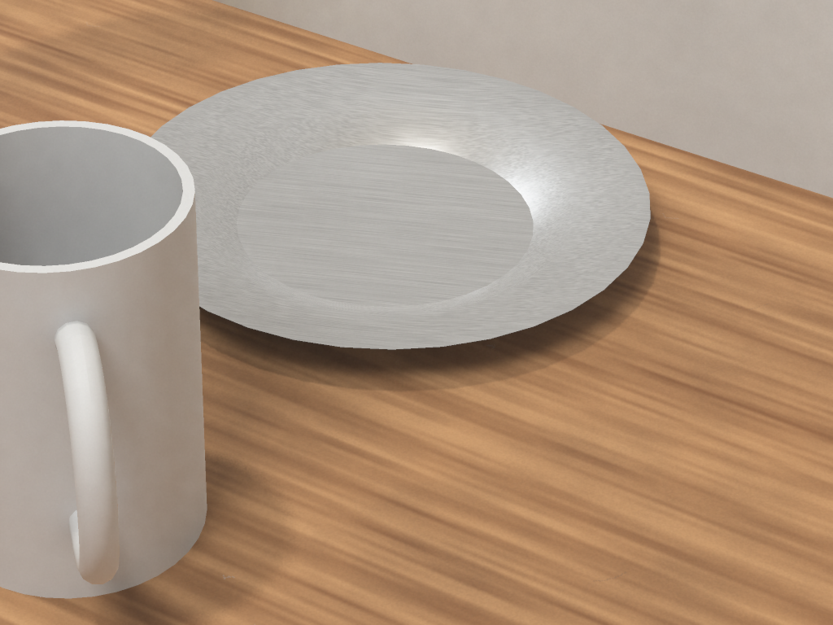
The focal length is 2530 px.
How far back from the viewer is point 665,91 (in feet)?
3.186

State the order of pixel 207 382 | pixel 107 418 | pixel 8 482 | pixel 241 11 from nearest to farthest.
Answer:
pixel 107 418
pixel 8 482
pixel 207 382
pixel 241 11

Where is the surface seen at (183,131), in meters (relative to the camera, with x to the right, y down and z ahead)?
(-0.076, -0.059, 0.831)

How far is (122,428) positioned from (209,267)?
0.461ft

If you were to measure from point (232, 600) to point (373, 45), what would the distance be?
1.372 feet

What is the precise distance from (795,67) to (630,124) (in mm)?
80

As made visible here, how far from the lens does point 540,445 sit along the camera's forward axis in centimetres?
72.0

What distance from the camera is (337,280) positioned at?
2.556 feet

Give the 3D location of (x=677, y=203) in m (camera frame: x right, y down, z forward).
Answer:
(0.085, -0.036, 0.826)

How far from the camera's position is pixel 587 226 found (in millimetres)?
794

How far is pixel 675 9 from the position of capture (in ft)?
3.116

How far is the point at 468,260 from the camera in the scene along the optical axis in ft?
2.591

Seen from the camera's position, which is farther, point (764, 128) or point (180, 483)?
point (764, 128)

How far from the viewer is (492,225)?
806mm

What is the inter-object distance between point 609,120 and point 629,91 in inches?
0.67

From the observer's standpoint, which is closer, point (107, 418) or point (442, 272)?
point (107, 418)

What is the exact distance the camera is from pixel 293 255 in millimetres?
790
